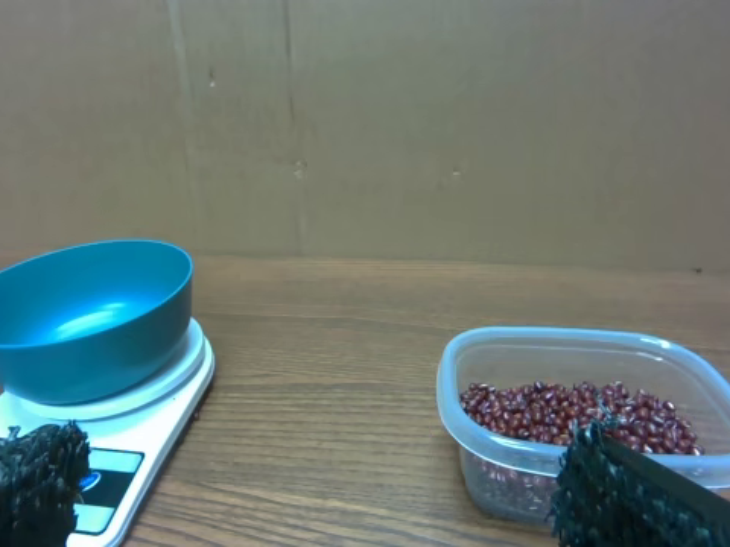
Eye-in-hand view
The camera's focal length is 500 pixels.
forward distance from the fingertips along the gripper's axis to the white scale at (134, 424) - 0.194m
required lateral move for the white scale at (134, 424) - left
the blue bowl at (69, 324) horizontal side vs hand - left
the blue bowl at (69, 324) depth along approach from fingertips - 0.295m
